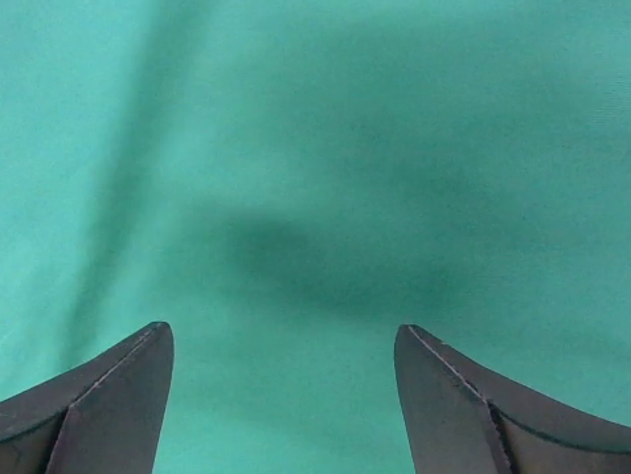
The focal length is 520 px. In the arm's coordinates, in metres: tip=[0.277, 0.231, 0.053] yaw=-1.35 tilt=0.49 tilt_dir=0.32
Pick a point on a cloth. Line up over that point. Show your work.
Cloth: pixel (285, 151)
Where the gripper would land: (283, 265)
Gap right in the picture ≈ 0.000 m
Gap up in the picture ≈ 0.042 m
Picture right, in the arm's axes = (cos(yaw), sin(yaw)) = (cos(-1.35), sin(-1.35)) = (0.219, -0.976)
Picture up, in the arm's axes = (-sin(yaw), cos(yaw)) = (0.976, 0.219)
Move = gap right * picture right + gap up * picture up = 0.000 * (0.219, -0.976) + 0.042 * (0.976, 0.219) = (0.041, 0.009) m
Target = tip + move = (0.277, 0.231) + (0.041, 0.009) = (0.318, 0.240) m
Distance to move = sqrt(0.041^2 + 0.009^2) = 0.042 m
Lined up before the move (within 0.02 m)? 0.042 >= 0.02, so no
